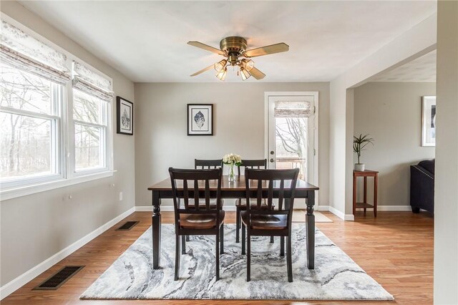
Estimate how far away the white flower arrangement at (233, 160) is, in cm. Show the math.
Edges: (222, 158), (241, 161)
Actual size ≈ 21.6 cm
Size in the image = √((241 - 222)² + (161 - 158)²) = 19 px
Focal length ≈ 230 px
Depth = focal length × actual size / size in the image = 230 × 21.6 / 19 = 261.5 cm
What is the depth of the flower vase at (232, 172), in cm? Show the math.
Edges: (232, 163), (231, 181)
Actual size ≈ 21.2 cm
Size in the image = √((232 - 231)² + (181 - 163)²) = 18 px
Depth = focal length × actual size / size in the image = 230 × 21.2 / 18 = 270.9 cm
